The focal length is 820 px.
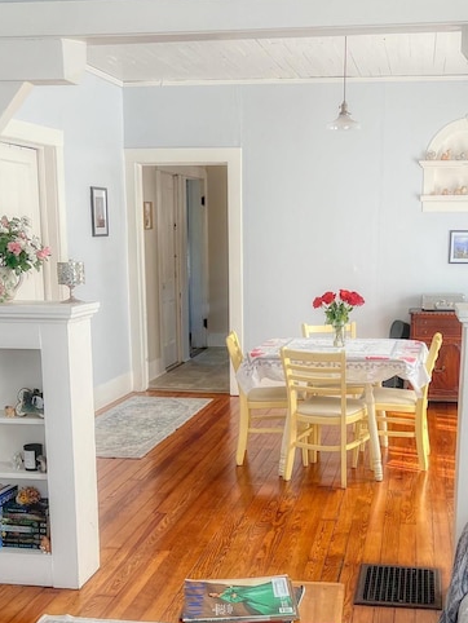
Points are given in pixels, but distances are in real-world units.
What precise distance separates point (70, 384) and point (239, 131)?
4408 mm

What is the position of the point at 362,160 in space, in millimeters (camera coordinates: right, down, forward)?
(1121, -1296, 7188)

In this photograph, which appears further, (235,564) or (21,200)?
(21,200)

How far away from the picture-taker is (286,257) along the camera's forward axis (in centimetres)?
739

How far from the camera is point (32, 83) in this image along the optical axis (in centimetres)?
350

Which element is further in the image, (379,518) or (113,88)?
(113,88)

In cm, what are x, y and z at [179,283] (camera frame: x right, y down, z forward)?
(-61, -30, 934)

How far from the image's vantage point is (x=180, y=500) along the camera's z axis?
458 centimetres

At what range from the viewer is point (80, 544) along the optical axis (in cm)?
351

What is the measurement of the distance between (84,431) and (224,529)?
1.01m

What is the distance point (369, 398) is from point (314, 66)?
120 inches

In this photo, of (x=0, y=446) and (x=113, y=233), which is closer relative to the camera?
(x=0, y=446)

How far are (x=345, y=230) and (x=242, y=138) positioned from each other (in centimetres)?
120

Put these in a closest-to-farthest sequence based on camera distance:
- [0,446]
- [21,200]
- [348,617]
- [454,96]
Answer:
[348,617]
[0,446]
[21,200]
[454,96]

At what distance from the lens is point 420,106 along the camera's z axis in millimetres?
7034

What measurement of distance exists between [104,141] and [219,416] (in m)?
2.50

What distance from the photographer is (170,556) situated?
380 centimetres

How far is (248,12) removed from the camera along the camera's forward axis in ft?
10.6

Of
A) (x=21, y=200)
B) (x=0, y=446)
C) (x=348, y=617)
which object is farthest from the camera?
(x=21, y=200)

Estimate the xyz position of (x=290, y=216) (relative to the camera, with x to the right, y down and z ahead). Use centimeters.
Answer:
(50, -83, 735)

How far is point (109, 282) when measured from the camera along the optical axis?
720cm

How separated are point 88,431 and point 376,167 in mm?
4391

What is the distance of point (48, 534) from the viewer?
3.56m
